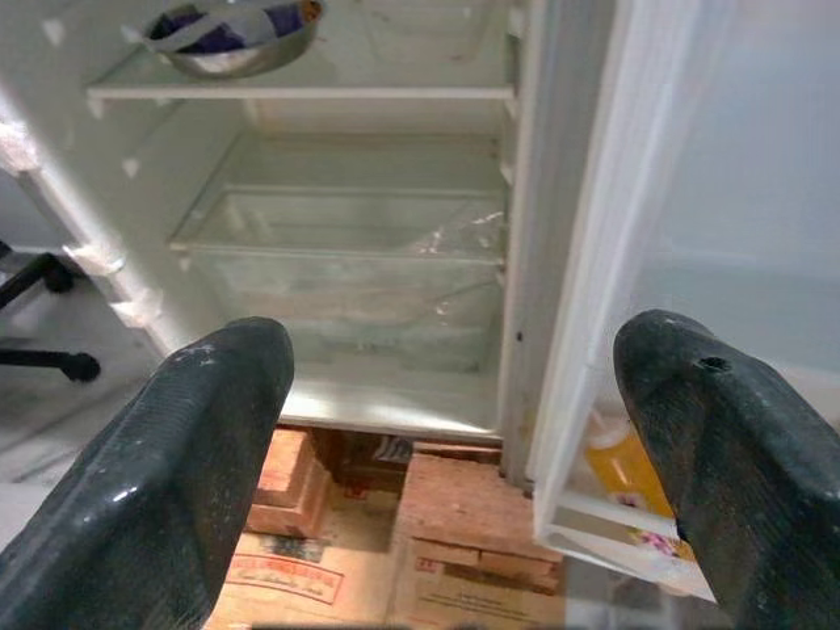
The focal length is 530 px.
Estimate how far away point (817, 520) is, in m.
0.055
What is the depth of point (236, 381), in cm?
7.3
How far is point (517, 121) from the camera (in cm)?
36.3
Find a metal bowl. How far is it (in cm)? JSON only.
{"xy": [255, 59], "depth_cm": 44.8}
